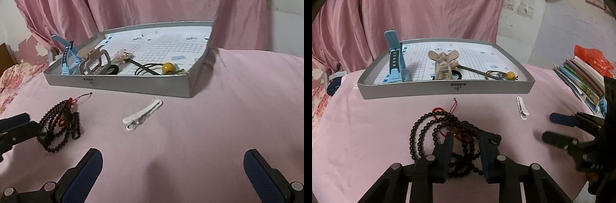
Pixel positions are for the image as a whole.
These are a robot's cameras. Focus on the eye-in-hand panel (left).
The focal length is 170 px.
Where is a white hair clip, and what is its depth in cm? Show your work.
Location: (142, 115)
Endpoints: (125, 126), (163, 103)
Size in pixels = √((163 - 125)² + (126 - 103)²) = 44 px
Real size ≈ 5.5 cm
Distance = focal length × real size / size in pixels = 170 × 5.5 / 44 = 21.2 cm
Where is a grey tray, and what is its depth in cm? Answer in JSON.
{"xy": [120, 86], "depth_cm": 23.9}
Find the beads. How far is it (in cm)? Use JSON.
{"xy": [61, 127], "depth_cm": 20.6}
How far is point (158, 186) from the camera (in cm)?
13.2
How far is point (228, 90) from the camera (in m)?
0.21
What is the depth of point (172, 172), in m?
0.14
